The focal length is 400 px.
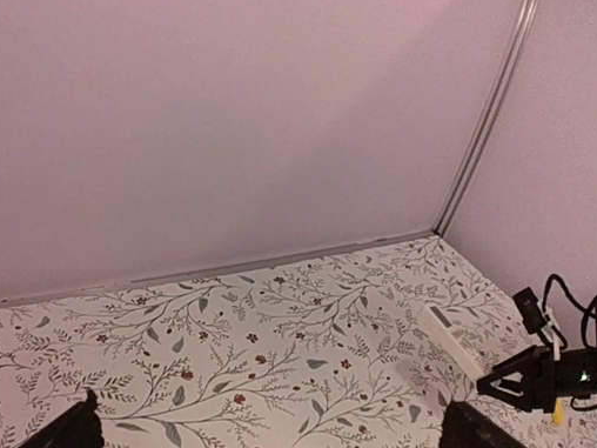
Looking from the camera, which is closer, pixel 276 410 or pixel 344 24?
pixel 276 410

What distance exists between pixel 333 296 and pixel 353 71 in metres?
0.377

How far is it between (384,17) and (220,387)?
595mm

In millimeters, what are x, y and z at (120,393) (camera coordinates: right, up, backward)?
(-213, -206, -423)

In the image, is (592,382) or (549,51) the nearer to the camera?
(592,382)

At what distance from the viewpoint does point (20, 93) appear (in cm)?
36.3

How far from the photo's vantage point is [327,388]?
1.696 feet

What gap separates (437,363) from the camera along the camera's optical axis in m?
0.605

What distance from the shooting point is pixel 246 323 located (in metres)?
0.581

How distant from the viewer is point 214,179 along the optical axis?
584 mm

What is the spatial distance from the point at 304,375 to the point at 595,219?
0.678m

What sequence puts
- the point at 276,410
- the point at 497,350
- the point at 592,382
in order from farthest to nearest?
the point at 497,350 > the point at 276,410 > the point at 592,382

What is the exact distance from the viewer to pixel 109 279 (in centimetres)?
57.5

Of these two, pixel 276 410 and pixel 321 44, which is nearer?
pixel 276 410

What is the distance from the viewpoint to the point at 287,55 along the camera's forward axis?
528 mm

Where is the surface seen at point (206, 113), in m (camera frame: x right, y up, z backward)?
(-0.123, 0.149, -0.515)

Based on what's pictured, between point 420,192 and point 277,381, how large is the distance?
579mm

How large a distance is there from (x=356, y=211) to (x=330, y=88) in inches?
11.25

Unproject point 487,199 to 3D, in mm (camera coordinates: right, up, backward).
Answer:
(469, 61, -924)

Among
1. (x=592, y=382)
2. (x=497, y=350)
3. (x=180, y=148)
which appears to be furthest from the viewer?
(x=497, y=350)

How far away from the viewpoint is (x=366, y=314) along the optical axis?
0.668 m

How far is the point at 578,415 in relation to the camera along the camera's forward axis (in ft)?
1.833

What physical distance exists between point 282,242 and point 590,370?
54.9 centimetres
